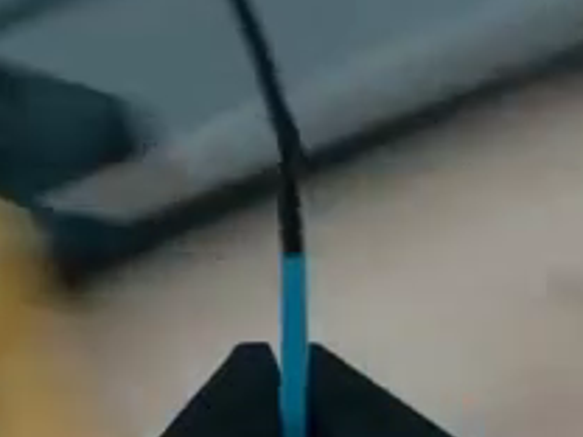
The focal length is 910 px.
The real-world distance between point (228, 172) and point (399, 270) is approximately 7 cm.
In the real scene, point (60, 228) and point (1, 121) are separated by 46 cm, point to point.
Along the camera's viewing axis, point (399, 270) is 32 cm out.
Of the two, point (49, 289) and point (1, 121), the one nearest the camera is point (49, 289).
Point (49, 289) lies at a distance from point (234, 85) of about 125 cm.
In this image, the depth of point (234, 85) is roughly 155 cm.
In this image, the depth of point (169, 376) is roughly 31 cm.
